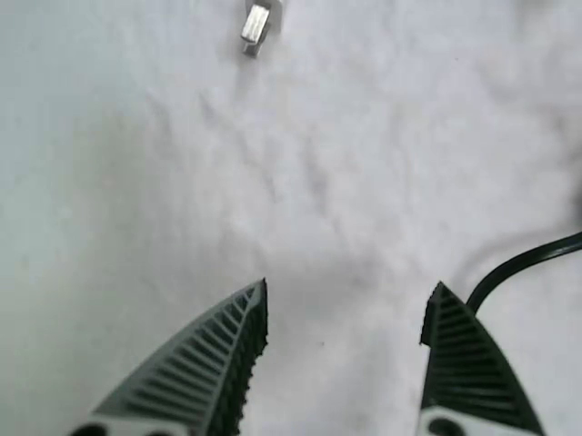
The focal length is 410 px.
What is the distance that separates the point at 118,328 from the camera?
15.9 centimetres

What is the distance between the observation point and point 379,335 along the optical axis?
135mm

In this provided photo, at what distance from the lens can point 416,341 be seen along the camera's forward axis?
0.13 meters

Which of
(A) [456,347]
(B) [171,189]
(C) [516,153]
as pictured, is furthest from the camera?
(B) [171,189]

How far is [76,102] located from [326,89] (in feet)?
0.32

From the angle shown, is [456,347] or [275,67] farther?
[275,67]

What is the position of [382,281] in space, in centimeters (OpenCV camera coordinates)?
(3.3, 2.2, 13.5)

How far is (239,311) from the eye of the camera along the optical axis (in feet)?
0.35

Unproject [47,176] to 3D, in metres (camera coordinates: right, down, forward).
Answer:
(-0.093, -0.015, 0.166)

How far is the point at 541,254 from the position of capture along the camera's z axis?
121 millimetres

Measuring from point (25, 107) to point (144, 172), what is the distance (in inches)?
2.36

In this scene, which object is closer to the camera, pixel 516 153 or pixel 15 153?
pixel 516 153

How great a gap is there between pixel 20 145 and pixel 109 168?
0.04 meters

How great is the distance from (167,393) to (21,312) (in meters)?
0.12

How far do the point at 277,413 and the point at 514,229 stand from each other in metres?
0.10

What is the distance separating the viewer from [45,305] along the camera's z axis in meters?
0.17

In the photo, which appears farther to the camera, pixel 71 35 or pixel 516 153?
pixel 71 35

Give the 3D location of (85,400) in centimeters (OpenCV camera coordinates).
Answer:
(-7.8, 7.4, 16.3)

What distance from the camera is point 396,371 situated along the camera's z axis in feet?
0.44

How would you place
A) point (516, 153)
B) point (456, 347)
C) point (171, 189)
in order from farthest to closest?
point (171, 189) > point (516, 153) > point (456, 347)

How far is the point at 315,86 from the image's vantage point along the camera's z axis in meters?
0.14

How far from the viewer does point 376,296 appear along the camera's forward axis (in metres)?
0.14

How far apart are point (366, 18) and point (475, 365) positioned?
0.351ft
